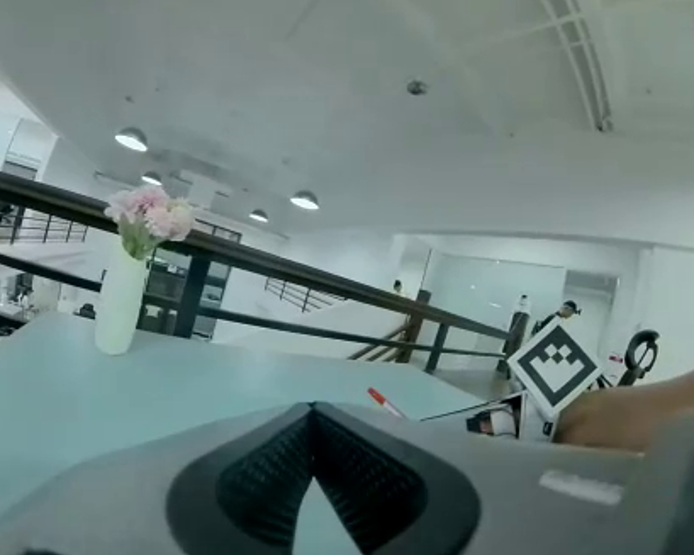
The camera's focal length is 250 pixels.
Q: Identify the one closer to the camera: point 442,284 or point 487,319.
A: Looks like point 487,319.
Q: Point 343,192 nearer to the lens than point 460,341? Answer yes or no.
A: No
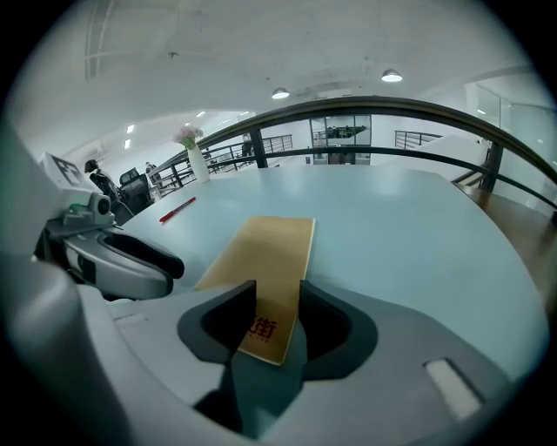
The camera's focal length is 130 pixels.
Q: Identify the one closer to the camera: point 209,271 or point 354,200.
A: Looks like point 209,271.
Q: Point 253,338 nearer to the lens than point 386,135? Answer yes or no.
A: Yes
